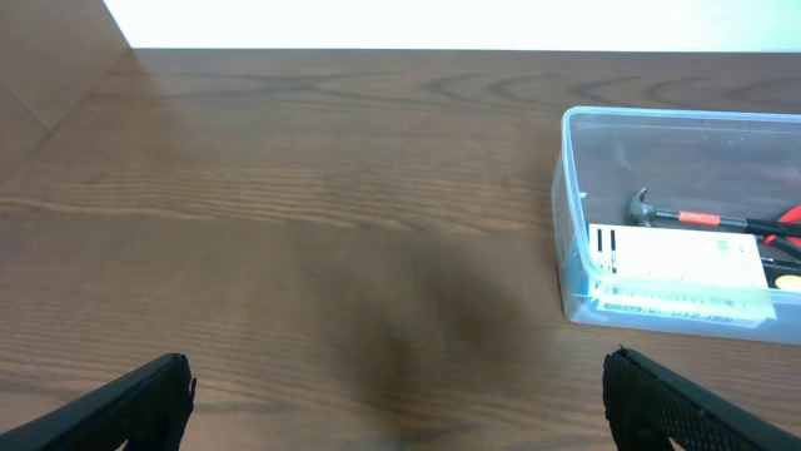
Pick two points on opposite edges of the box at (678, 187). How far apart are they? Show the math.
Physical size: about 19.3 cm
Edge pixels: (673, 330), (682, 110)
Apparent size = sqrt((682 - 673)^2 + (330 - 110)^2) = 220 px
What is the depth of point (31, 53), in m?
0.515
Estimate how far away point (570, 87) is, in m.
0.549
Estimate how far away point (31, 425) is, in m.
0.063
